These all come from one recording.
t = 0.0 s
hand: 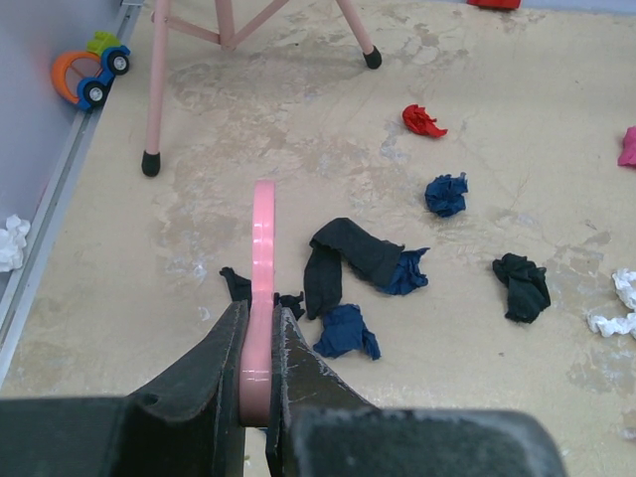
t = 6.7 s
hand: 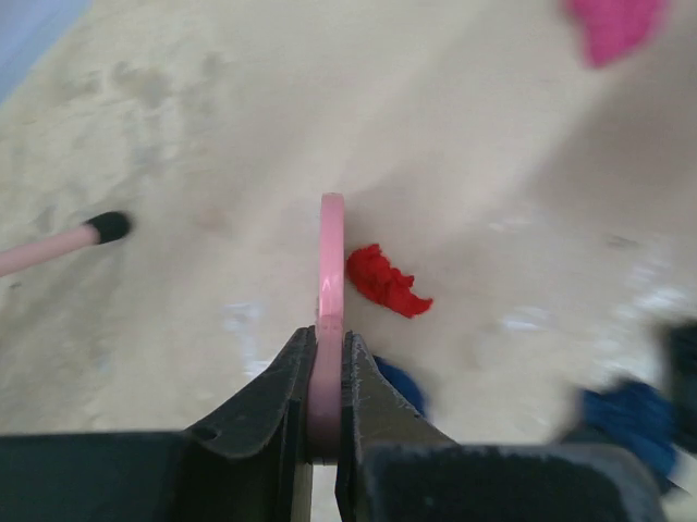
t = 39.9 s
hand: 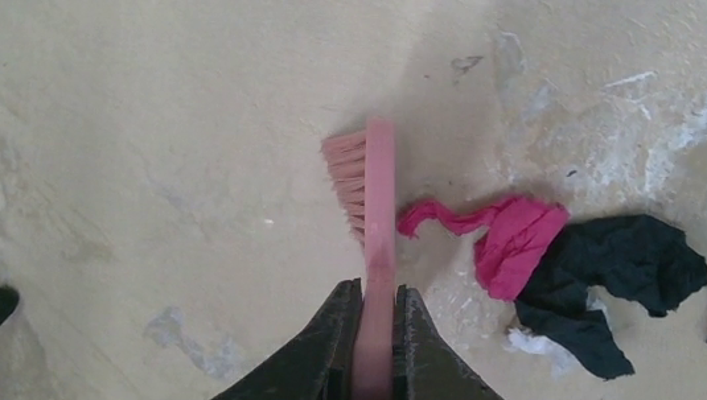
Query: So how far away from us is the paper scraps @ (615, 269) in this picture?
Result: 24.2 centimetres
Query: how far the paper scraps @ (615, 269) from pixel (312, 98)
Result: 16.1 centimetres
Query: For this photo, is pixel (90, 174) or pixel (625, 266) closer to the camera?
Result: pixel (625, 266)
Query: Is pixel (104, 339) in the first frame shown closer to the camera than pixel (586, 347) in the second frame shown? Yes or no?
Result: no
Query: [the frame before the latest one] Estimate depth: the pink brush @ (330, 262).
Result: 18.1 centimetres
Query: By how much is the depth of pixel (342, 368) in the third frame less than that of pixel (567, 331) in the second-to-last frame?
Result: 16.5 centimetres
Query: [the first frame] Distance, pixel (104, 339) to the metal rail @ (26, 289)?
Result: 10.2 centimetres
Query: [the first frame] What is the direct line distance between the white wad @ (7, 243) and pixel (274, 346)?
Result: 43.1 centimetres
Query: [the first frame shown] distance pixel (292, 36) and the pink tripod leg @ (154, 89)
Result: 24.5 centimetres
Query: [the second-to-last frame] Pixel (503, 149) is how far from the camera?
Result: 26.6 centimetres
